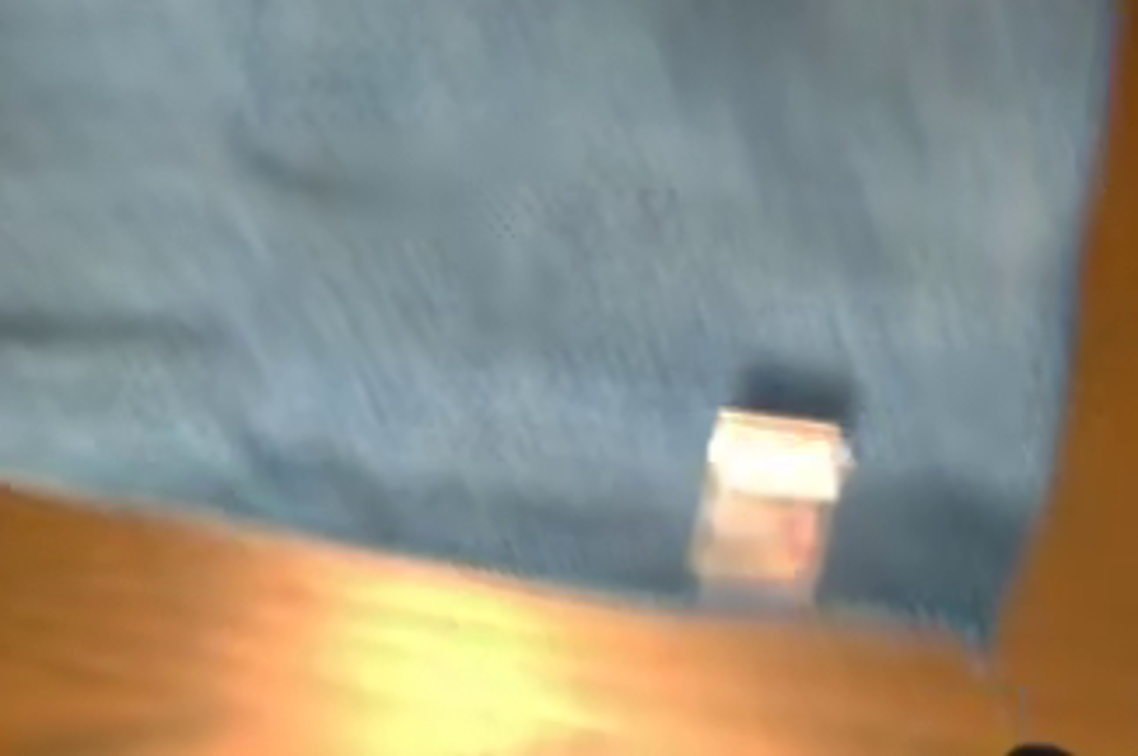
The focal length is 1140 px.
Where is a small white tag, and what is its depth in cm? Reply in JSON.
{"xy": [782, 460], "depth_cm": 20.9}
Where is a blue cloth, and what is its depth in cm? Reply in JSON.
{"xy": [292, 145], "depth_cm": 22.0}
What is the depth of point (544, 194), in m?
0.209
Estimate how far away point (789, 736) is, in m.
0.222
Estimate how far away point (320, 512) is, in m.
0.240
